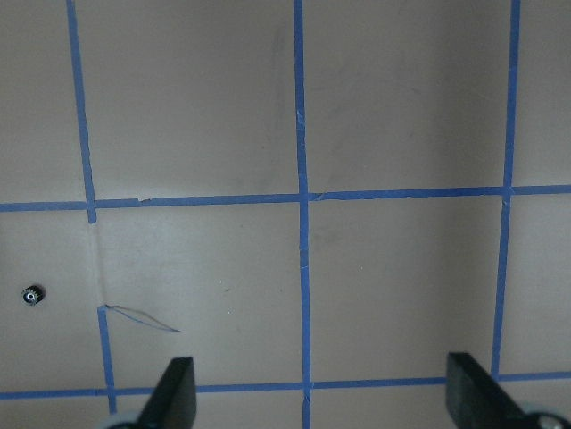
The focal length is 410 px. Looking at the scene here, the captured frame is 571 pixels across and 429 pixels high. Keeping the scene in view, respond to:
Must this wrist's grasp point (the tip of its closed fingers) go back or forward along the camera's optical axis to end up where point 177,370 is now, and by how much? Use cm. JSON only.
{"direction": "back", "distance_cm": 2.7}

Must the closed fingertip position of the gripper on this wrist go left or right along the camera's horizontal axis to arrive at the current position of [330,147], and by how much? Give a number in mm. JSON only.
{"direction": "right", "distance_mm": 38}

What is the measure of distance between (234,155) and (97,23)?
0.659 ft

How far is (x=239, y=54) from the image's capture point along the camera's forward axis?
45.4 centimetres

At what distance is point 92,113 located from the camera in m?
0.462

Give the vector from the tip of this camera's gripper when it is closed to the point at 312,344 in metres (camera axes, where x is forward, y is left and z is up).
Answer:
(0.358, -0.020, -0.104)

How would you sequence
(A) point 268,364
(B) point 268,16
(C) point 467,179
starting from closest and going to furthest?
(B) point 268,16, (C) point 467,179, (A) point 268,364

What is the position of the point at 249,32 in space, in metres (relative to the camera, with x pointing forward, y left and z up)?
(0.450, 0.041, 0.197)

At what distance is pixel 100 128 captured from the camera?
0.465 meters

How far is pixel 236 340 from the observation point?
0.514 m

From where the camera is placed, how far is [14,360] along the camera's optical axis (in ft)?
1.683

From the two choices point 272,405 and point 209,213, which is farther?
point 272,405

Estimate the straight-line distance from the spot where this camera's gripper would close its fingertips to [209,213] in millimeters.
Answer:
346

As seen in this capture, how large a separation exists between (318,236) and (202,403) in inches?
10.29

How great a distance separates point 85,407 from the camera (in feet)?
1.727

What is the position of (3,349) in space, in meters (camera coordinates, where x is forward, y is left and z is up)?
(0.510, 0.352, -0.167)

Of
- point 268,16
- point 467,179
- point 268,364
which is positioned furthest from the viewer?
point 268,364

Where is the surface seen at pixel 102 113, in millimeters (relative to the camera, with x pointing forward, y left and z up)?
(462, 206, 112)

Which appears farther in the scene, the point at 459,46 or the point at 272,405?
the point at 272,405

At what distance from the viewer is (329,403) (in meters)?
0.533

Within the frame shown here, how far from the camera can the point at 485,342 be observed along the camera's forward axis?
523 mm

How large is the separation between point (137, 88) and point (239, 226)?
7.51 inches

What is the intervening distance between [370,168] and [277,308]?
0.202 meters

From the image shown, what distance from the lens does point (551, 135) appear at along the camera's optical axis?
0.478 meters

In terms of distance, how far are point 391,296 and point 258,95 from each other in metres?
0.286

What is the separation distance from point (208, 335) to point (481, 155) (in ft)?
1.281

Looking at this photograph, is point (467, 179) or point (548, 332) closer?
point (467, 179)
